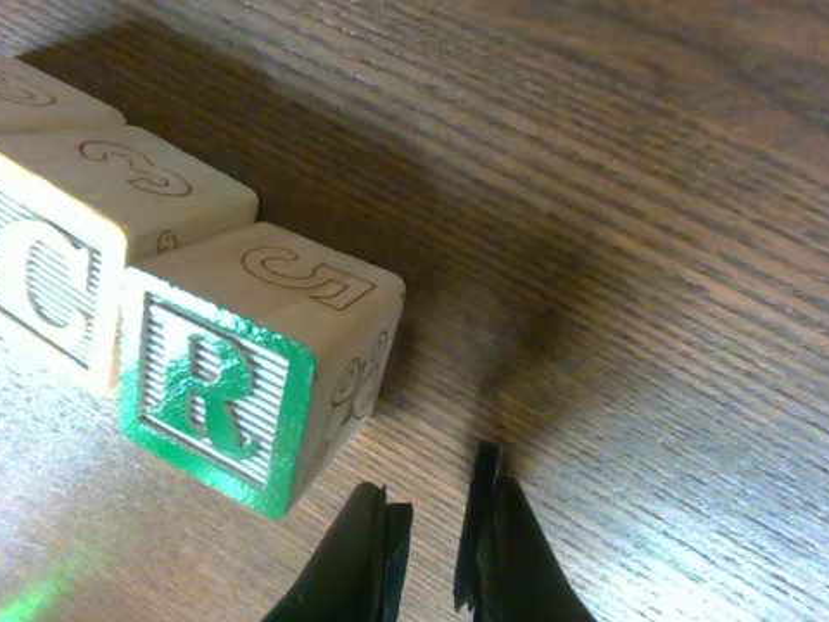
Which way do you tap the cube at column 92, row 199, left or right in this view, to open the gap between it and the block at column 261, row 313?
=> left
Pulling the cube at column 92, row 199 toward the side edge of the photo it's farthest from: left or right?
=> right
